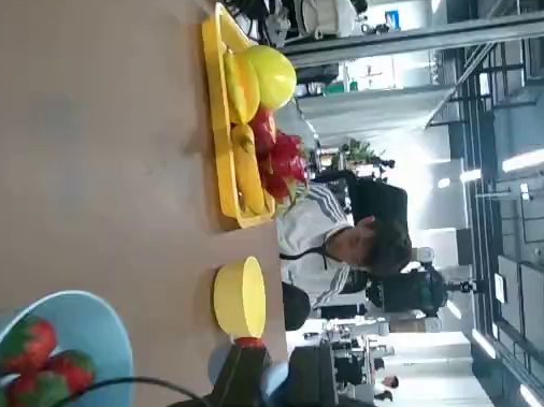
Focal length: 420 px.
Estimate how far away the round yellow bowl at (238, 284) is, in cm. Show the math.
Physical size ≈ 10.2 cm
Edge pixels: (239, 261), (239, 336)
Size in the image = 336 - 261 = 75 px
Distance from the camera = focal length × physical size / size in the image = 420 × 10.2 / 75 = 57.1 cm
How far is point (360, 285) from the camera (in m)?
1.699
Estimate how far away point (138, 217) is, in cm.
39.7
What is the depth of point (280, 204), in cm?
75.4
